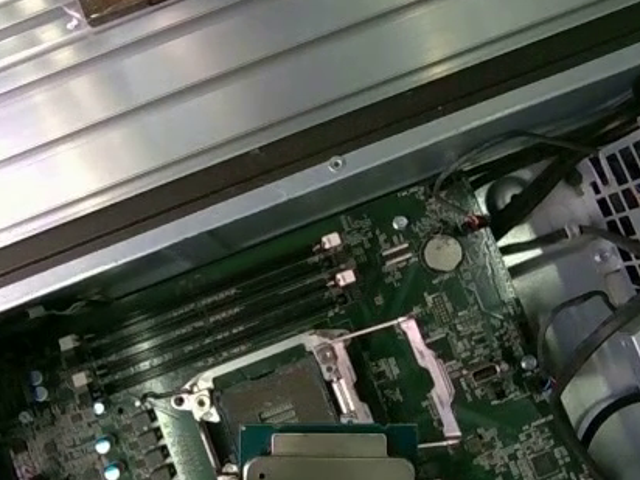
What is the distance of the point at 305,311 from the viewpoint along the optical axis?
331 mm

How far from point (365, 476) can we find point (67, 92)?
0.31 m

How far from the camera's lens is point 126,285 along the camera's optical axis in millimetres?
327

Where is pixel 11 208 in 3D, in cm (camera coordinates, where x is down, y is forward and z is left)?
(-1.9, 35.9, 18.6)

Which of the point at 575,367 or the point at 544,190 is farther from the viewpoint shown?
the point at 544,190

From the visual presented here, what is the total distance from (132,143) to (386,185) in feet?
0.52

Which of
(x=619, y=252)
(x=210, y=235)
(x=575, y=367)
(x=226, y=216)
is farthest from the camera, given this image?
(x=619, y=252)

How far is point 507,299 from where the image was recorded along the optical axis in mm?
337

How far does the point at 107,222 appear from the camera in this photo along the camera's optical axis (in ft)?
0.61

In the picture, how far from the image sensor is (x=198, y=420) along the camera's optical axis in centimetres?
32.0

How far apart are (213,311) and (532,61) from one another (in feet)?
0.67

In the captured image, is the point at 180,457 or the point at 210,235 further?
the point at 180,457

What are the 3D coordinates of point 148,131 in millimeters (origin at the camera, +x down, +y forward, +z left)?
(-66, 366, 104)

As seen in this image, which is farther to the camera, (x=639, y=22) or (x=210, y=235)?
(x=210, y=235)

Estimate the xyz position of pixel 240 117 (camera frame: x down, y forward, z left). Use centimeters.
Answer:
(-7.3, 36.7, 4.8)

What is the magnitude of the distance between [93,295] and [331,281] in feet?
0.41

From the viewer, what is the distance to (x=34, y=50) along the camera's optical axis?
371 mm

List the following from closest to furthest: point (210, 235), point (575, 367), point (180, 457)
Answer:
point (210, 235) < point (575, 367) < point (180, 457)

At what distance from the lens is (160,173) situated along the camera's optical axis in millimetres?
362

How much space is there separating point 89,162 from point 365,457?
28.1cm

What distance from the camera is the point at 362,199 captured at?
332 mm

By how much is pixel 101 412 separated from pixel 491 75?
25.5 cm

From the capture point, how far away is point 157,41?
373 mm
